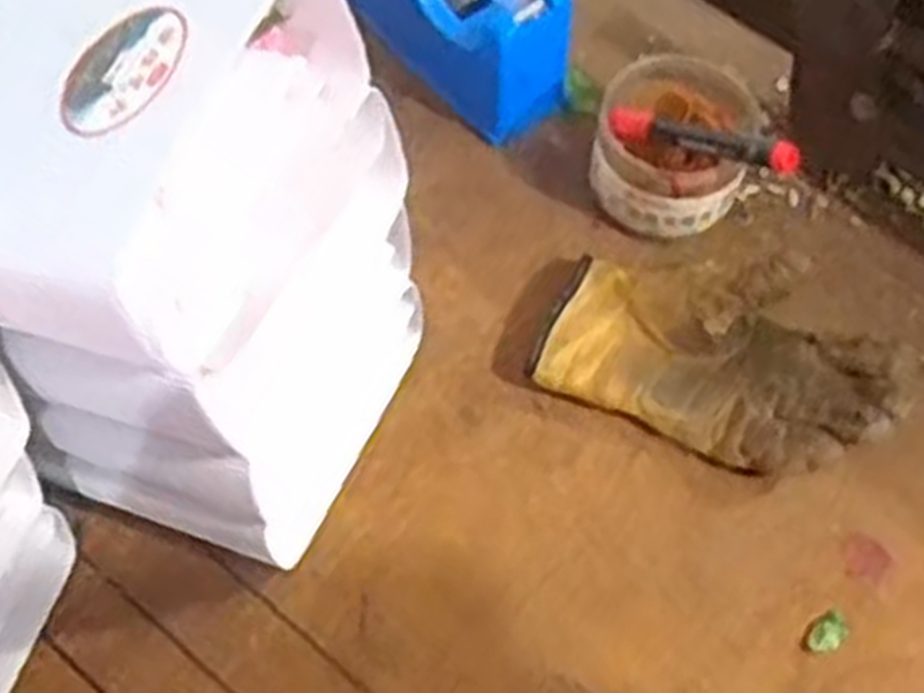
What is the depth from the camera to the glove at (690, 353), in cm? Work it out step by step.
Opposite edges: (563, 290), (883, 430)
Real size across the view ≈ 21.2 cm
Size in the image = √((883 - 563)² + (430 - 290)²) = 349 px
Focal length ≈ 1280 px
Depth = focal length · real size / size in the image = 1280 · 21.2 / 349 = 77.8 cm
